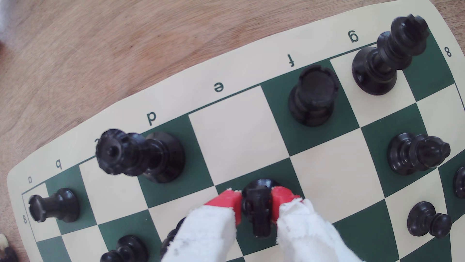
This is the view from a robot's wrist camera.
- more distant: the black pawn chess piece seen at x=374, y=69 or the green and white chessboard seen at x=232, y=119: green and white chessboard
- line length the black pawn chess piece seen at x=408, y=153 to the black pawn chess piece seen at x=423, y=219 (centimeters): 3.5
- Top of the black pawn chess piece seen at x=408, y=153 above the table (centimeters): 4.4
